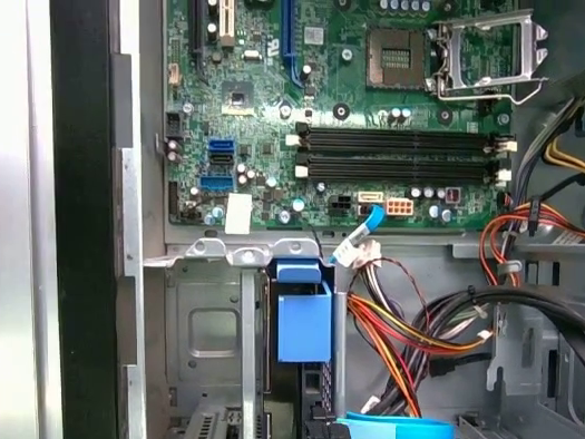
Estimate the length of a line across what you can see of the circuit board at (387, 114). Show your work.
Real size: about 24.4 cm
Opposite edges: (166, 114), (509, 114)
Size in the image = 509 - 166 = 343 px
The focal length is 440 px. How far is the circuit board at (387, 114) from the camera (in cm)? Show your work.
Depth = focal length * real size / size in the image = 440 * 24.4 / 343 = 31.3 cm
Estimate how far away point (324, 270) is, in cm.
17.7
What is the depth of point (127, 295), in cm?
15.7
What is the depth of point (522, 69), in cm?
29.5
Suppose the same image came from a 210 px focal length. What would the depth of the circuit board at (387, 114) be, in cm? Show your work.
Depth = focal length * real size / size in the image = 210 * 24.4 / 343 = 14.9 cm
